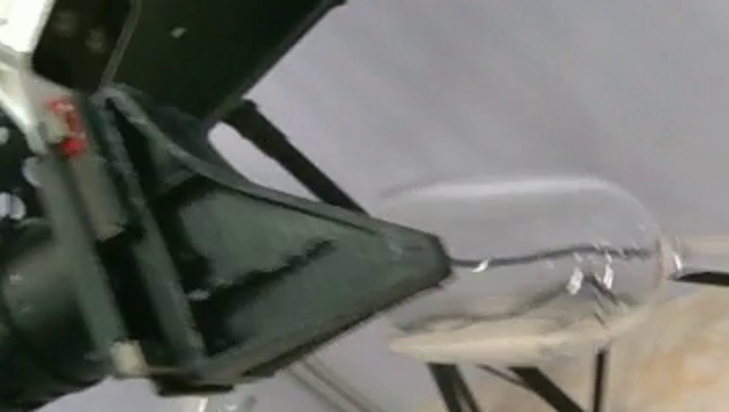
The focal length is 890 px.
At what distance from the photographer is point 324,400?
1144mm

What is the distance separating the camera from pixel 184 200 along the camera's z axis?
0.968ft

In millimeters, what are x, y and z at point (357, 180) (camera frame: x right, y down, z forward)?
(-6, -24, 926)

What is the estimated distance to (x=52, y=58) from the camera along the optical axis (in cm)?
31.8

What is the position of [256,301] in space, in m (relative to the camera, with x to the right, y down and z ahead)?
(-0.034, 0.031, 0.284)

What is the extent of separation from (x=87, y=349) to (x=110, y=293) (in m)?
0.03

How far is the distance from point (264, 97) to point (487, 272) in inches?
24.92

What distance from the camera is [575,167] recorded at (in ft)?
2.67

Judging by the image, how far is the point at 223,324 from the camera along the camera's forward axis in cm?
28.5

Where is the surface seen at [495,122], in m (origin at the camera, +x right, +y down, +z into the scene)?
(0.119, -0.074, 0.815)

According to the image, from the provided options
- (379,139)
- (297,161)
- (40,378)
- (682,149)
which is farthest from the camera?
(379,139)

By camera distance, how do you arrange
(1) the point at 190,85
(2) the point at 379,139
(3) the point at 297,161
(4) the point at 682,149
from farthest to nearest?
(2) the point at 379,139 → (4) the point at 682,149 → (3) the point at 297,161 → (1) the point at 190,85

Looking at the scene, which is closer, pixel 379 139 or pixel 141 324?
pixel 141 324

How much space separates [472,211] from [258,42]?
33.2 centimetres

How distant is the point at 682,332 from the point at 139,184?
64.3cm

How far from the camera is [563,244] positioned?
0.29m

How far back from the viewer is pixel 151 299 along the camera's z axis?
0.28 m

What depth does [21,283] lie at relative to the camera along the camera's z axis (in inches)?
11.56

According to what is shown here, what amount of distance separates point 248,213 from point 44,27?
9.4cm

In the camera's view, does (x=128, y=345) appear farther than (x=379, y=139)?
No

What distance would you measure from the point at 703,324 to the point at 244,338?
618mm

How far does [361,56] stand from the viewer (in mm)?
827

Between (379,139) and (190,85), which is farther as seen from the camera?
(379,139)
